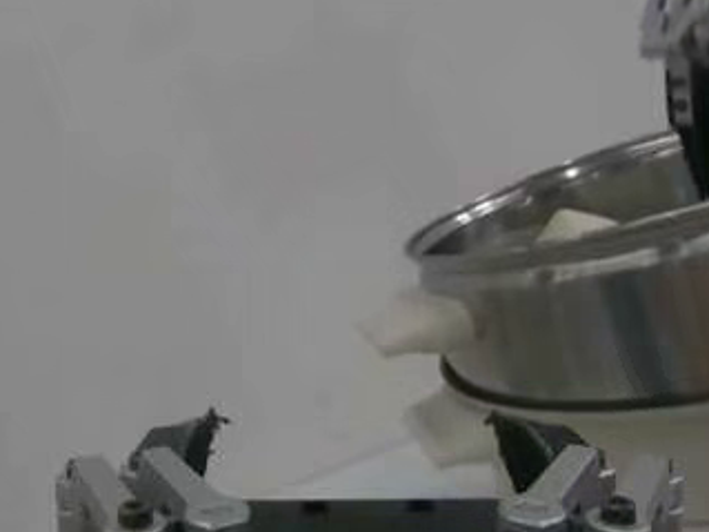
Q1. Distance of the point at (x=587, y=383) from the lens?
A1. It's about 11.6 inches away.

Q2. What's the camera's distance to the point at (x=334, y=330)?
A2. Depth: 25.9 inches.

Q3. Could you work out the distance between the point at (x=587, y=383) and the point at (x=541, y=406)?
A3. About 1.0 inches, straight-line.

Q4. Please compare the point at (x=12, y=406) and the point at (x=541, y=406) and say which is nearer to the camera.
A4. The point at (x=541, y=406).

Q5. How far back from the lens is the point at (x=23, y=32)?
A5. It's about 22.7 inches away.

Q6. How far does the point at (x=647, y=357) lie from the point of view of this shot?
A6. Looks like 11.0 inches.

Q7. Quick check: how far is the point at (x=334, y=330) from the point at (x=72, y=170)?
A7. About 10.4 inches apart.

